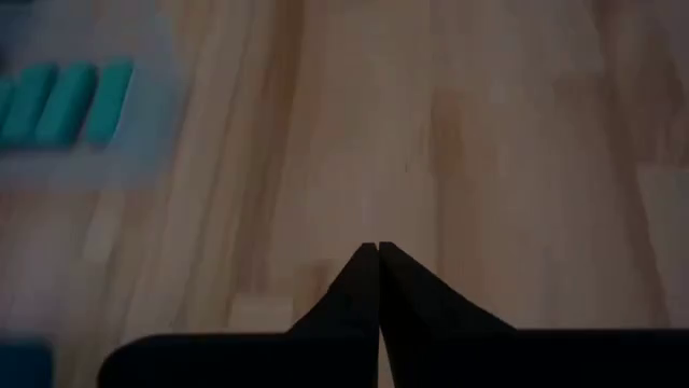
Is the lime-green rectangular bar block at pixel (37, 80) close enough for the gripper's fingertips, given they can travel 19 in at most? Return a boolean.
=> true
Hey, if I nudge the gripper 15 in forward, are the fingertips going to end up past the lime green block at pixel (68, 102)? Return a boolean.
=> true
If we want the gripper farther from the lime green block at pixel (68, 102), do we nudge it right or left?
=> right
